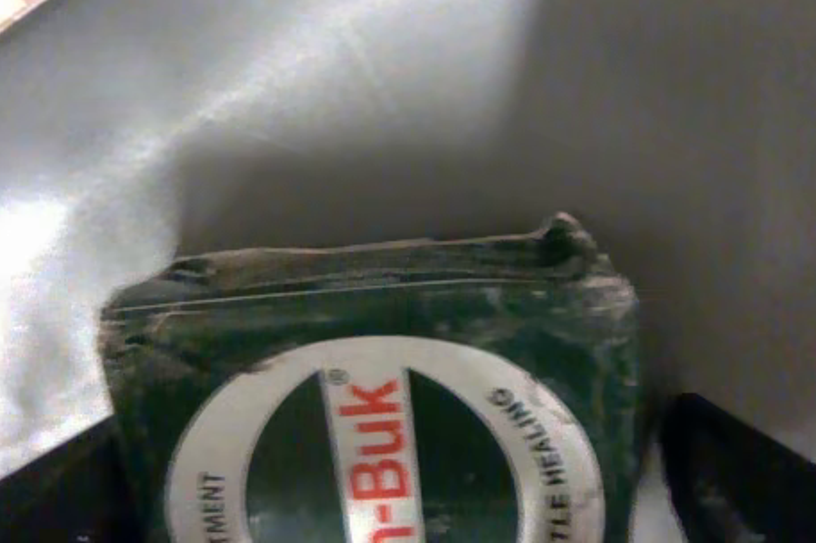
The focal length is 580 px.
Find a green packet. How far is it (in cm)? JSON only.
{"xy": [372, 392], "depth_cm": 7.4}
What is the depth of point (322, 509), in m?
0.076
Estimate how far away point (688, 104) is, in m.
0.087
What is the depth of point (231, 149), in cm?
8.8
